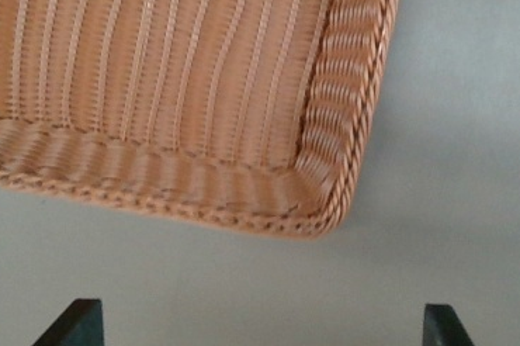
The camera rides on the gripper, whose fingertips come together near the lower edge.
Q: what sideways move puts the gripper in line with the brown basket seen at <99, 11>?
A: Roughly 140 mm to the left for the brown basket seen at <99, 11>.
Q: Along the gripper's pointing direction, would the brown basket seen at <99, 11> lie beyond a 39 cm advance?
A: No
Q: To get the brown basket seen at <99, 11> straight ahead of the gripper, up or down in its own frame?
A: In the gripper's frame, pointing straight at the brown basket seen at <99, 11> requires the gripper to move up.
